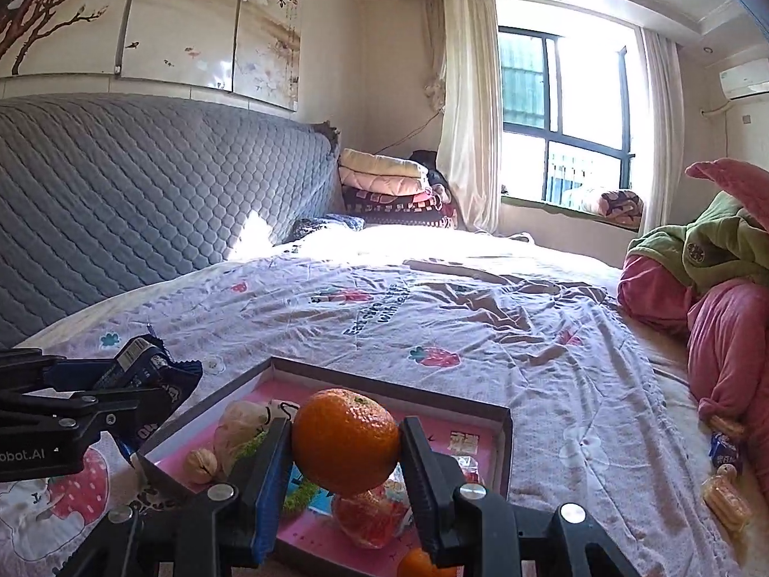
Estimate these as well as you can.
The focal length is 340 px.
Query: Does the small orange located at column 346, row 440 have a width larger than 20 mm? Reply YES or NO.
Result: YES
Query: Quick one: is the small orange located at column 346, row 440 farther from the lens than the tray located at column 312, row 543, or closer?
Result: closer
Query: Assuming the tray located at column 312, row 543 stays put, should the small orange located at column 346, row 440 be carried down or up in the picture to reach it?
Result: down
